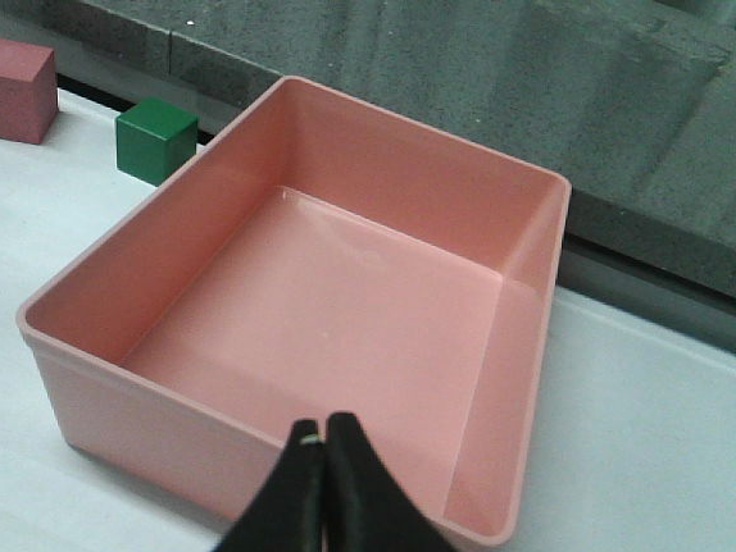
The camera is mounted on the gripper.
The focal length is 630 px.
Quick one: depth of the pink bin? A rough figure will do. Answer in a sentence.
Judging by eye, the pink bin is 52 cm from the camera.
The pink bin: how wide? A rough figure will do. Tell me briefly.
For the pink bin, the width is 26 cm.
